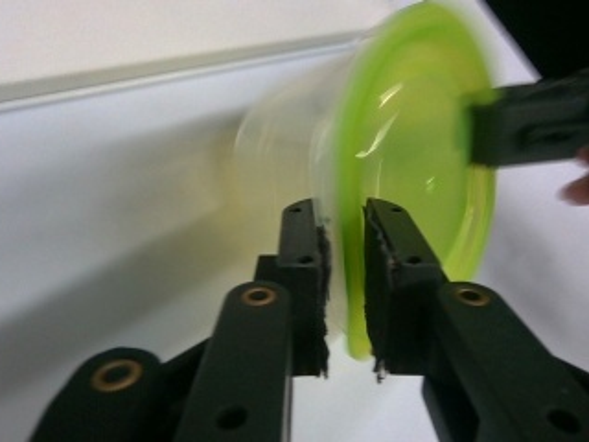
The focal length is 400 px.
The spot at (275, 315) or the container near (402, 155), which one's closer?
Answer: The spot at (275, 315).
Can you estimate how far the spot at (207, 223) is from the container near (402, 155)?
Answer: Roughly 77 millimetres.
Checking: how far is the spot at (438, 409) from the spot at (577, 273)?
Answer: Roughly 270 millimetres.
Could you estimate how far the spot at (577, 273) is from the camera?
Answer: Roughly 274 millimetres.
I'd like the distance from the camera to the spot at (374, 247).
Answer: Roughly 90 millimetres.
